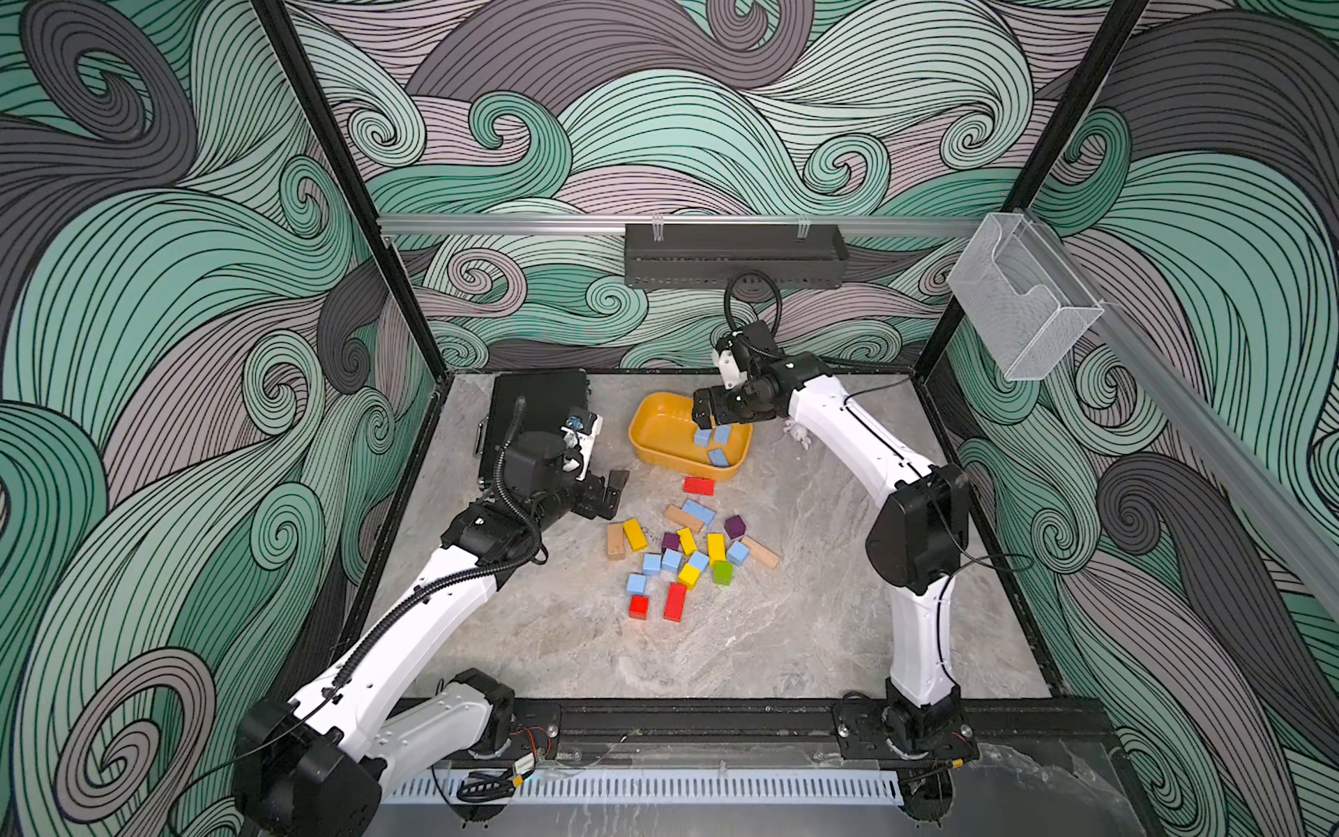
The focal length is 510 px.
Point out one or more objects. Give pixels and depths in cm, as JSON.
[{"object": "blue long block", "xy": [699, 510], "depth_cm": 98.0}, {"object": "blue cube", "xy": [738, 552], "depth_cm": 91.3}, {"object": "yellow long block", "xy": [716, 547], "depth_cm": 93.3}, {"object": "natural wood block", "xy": [675, 513], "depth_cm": 98.2}, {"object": "natural wood long block", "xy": [761, 552], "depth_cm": 92.7}, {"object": "purple cube", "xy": [734, 526], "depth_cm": 95.9}]
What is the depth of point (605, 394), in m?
1.191
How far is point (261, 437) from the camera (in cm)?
72.5
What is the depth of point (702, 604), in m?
0.875
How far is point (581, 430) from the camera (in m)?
0.663
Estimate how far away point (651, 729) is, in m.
0.763
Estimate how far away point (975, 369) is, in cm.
107.7
